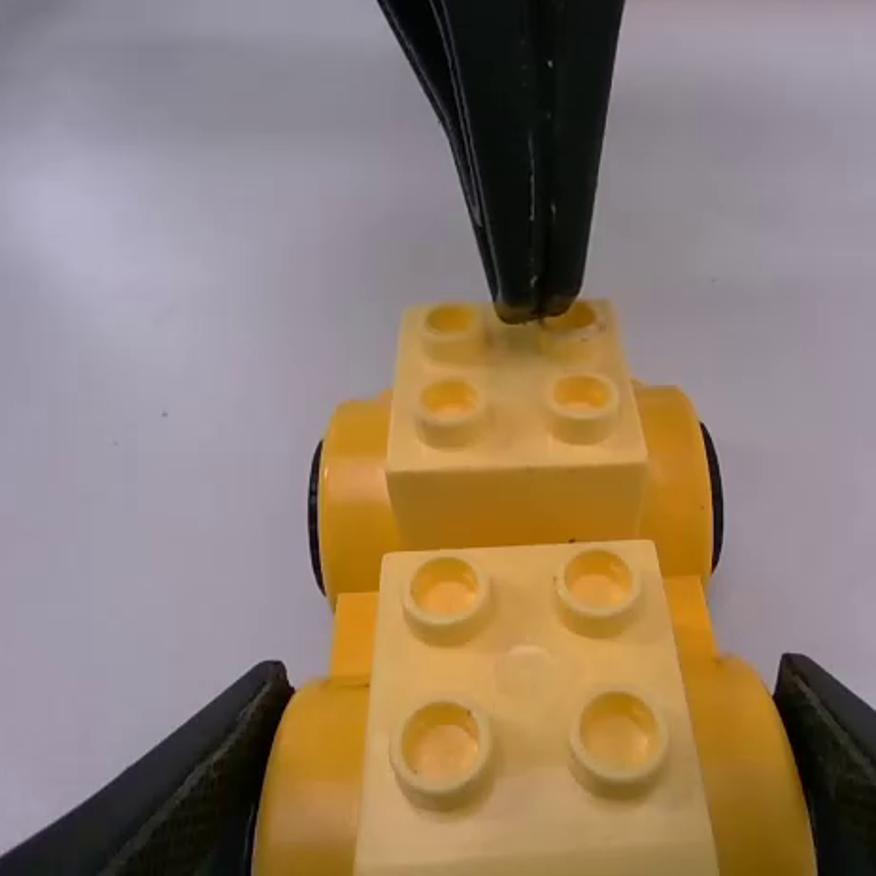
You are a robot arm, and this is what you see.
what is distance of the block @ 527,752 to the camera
Approximately 71 millimeters.

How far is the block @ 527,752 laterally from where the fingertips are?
Left: 1 millimeter.

